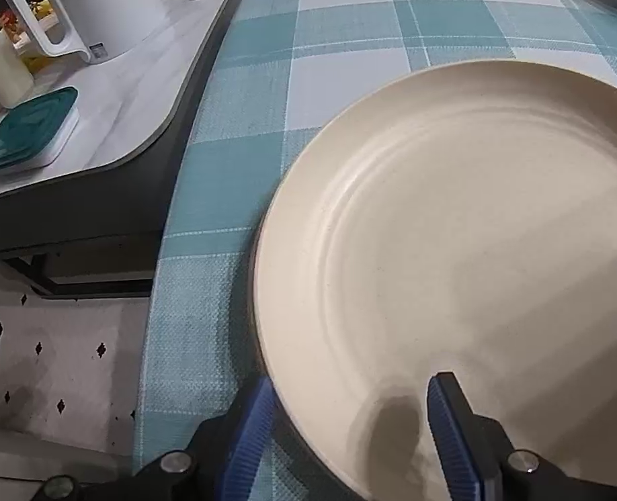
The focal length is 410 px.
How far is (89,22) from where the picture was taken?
447 millimetres

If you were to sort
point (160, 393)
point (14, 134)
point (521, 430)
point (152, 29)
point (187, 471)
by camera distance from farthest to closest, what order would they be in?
1. point (152, 29)
2. point (14, 134)
3. point (160, 393)
4. point (521, 430)
5. point (187, 471)

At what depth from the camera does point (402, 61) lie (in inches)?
9.38

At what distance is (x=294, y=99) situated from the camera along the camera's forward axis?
0.24 metres

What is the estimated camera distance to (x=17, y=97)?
20.39 inches

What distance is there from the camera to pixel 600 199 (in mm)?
144

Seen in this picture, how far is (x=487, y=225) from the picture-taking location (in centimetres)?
15.5

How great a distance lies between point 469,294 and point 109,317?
731 mm

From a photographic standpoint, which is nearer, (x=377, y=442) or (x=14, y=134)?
(x=377, y=442)

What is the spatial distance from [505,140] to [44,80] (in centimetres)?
69.3

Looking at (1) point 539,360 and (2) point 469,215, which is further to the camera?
(2) point 469,215

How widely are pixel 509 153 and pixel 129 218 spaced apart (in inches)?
17.03

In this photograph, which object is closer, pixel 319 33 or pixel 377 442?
pixel 377 442

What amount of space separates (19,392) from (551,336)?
94.3 cm

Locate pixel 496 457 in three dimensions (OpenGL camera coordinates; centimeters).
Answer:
(3.9, -4.4, -7.2)

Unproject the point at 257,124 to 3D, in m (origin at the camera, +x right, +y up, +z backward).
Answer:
(-0.031, 0.073, -0.231)

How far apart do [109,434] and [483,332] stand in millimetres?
690

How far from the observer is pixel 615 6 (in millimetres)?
251

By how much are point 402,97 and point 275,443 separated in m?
0.16

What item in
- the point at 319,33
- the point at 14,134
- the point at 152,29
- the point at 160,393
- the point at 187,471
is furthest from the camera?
the point at 152,29

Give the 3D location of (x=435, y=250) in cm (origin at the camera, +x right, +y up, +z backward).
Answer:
(5.0, 0.0, -15.6)

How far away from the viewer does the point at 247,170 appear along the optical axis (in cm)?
21.5

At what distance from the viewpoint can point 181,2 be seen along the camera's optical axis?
21.43 inches
